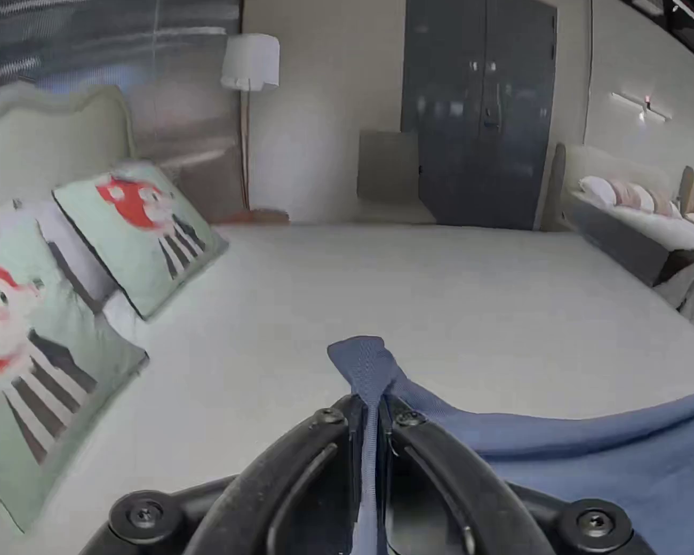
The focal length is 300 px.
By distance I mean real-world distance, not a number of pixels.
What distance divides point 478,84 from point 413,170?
1.27 meters

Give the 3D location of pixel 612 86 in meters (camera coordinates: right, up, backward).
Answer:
(2.668, 1.992, -1.856)

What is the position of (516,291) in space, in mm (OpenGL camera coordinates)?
(440, -38, -707)

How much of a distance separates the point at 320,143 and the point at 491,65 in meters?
1.67

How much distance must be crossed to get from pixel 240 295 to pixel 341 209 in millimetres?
2060

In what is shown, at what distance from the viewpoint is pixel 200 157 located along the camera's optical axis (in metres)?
1.80

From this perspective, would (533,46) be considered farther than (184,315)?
Yes

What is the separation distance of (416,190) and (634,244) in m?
1.61

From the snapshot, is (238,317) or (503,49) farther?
(503,49)

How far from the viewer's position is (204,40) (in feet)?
4.91

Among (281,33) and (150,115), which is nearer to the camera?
(150,115)

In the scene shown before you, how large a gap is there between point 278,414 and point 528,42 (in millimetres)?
3213

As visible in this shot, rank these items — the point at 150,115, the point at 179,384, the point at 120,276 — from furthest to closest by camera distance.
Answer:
the point at 150,115, the point at 120,276, the point at 179,384

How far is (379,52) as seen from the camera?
79.94 inches

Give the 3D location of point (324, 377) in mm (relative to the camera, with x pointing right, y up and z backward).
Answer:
(-40, -166, -488)

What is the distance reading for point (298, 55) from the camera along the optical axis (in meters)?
2.05

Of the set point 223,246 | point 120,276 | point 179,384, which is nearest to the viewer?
point 179,384

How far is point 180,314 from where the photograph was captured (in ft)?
2.11

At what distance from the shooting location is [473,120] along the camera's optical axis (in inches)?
89.12

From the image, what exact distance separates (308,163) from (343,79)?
0.78 metres

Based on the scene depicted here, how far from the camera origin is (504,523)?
0.04m

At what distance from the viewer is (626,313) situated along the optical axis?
58.2 centimetres

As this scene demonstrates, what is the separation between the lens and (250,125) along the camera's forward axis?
230.5 centimetres
